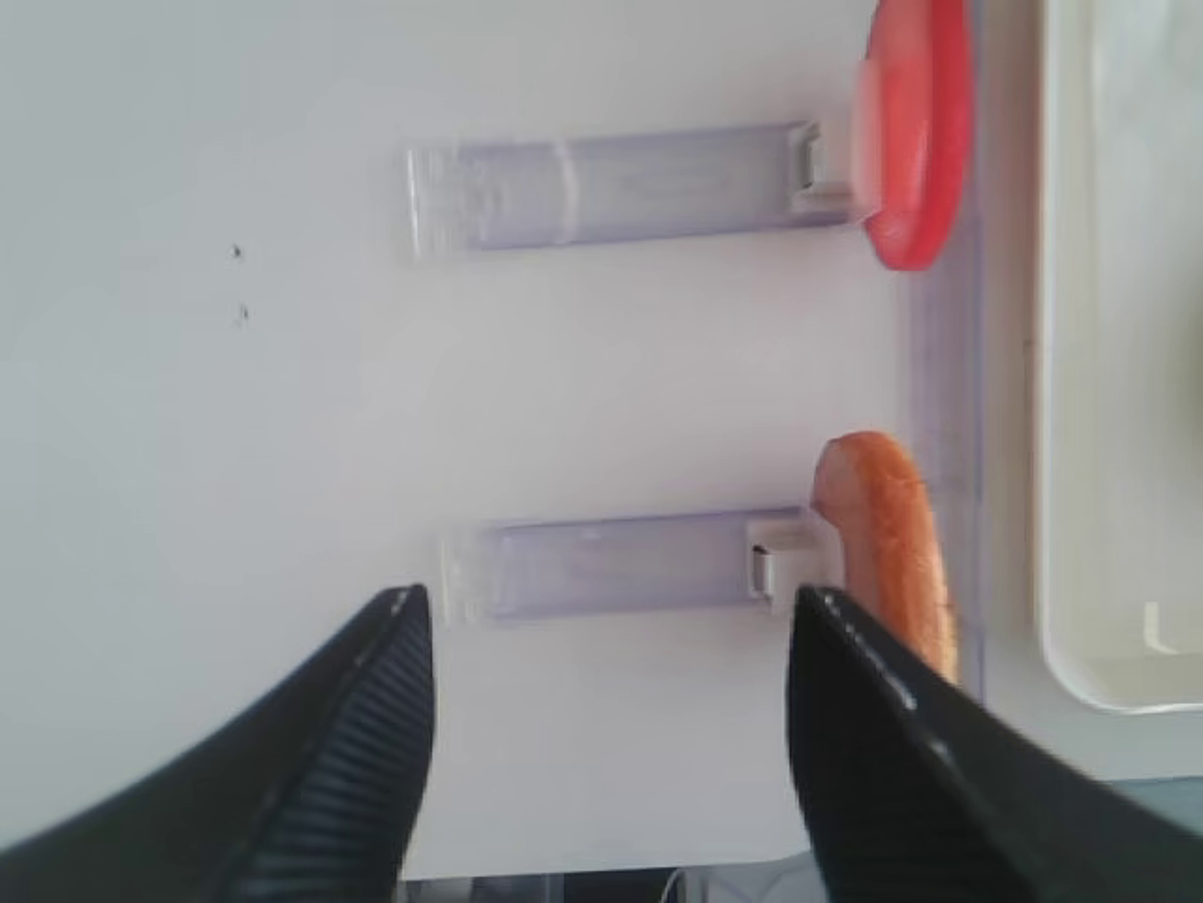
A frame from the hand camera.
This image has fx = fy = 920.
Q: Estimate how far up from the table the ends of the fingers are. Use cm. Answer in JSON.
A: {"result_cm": 19.7}
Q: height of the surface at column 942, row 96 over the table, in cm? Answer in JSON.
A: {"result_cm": 8.4}
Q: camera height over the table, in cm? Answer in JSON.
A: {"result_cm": 31.4}
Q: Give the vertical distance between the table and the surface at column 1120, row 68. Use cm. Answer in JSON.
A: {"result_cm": 0.0}
